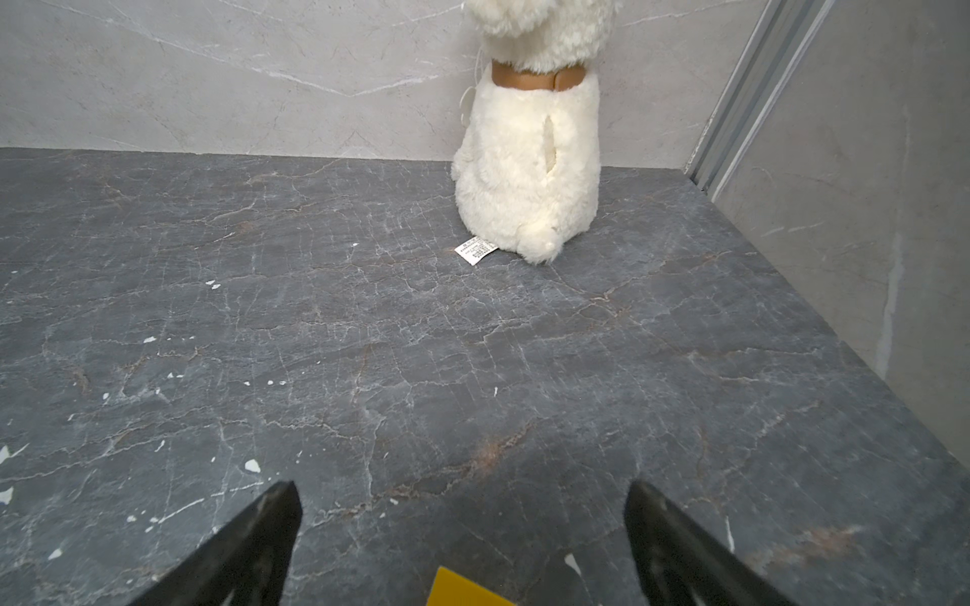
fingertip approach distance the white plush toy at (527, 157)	19.6 cm
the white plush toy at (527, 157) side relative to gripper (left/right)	right
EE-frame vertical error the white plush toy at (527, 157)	up by 6.7 cm
